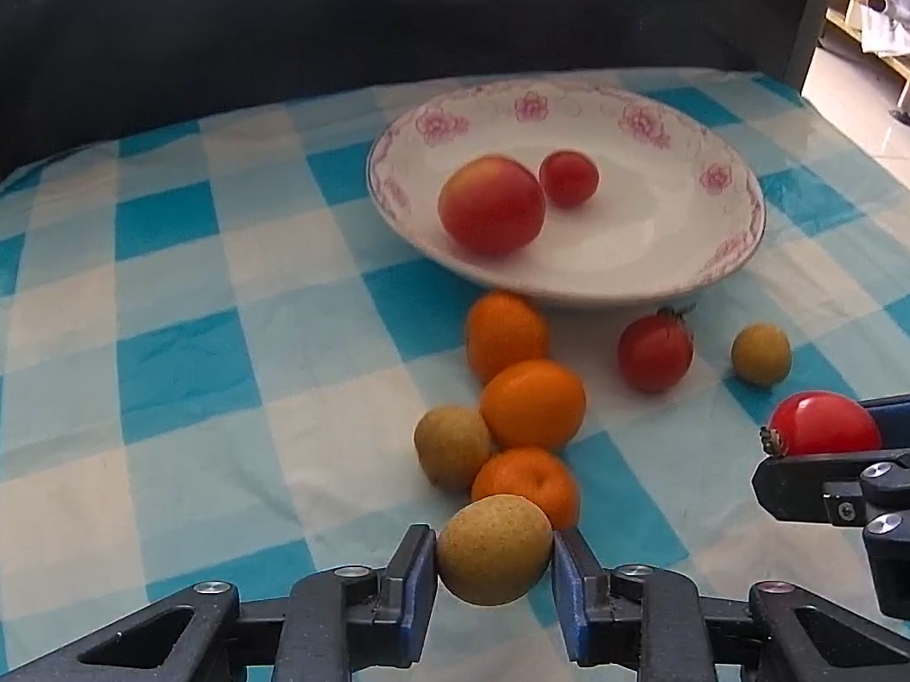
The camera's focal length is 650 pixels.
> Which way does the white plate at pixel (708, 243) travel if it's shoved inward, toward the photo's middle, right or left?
left
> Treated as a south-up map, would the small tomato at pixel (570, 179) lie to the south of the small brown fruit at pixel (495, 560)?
yes
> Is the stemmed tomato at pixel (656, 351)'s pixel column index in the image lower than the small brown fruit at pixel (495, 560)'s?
no
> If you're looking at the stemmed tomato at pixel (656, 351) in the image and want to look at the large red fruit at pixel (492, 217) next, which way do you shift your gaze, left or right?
left
